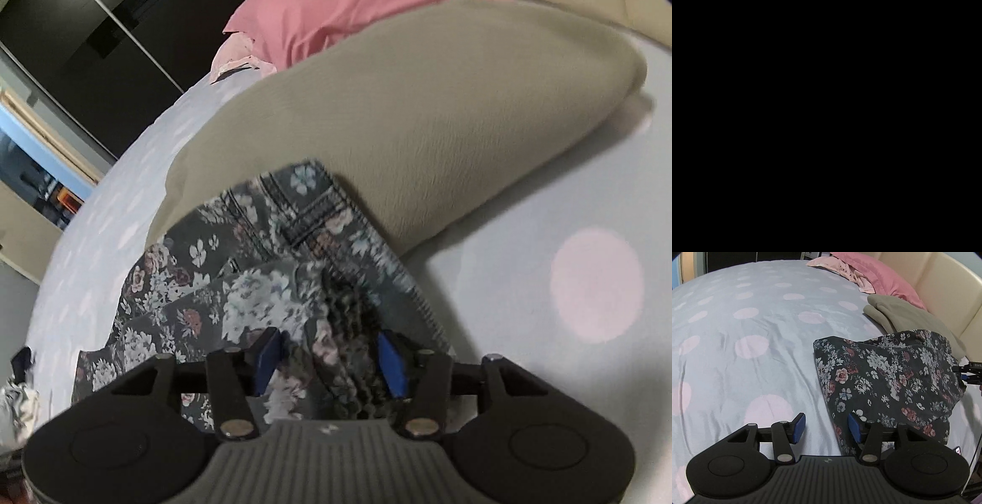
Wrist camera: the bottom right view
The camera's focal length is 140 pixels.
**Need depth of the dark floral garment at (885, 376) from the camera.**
21.2 cm.

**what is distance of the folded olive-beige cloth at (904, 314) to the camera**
37.3 cm.

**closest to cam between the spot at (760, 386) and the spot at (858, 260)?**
The spot at (760, 386).

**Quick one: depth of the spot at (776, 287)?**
45.0 cm.

